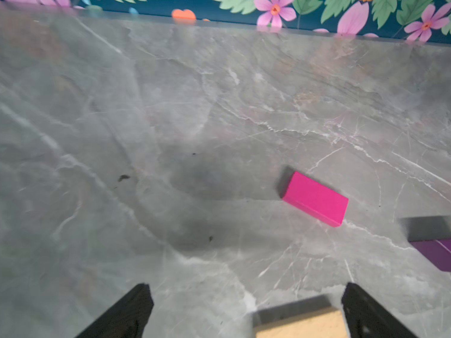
Q: The magenta block seen at [308, 195] — depth? No need to be exact.
A: 8 inches
Q: Am I right that the magenta block seen at [308, 195] is wider than 2.1 inches?
A: no
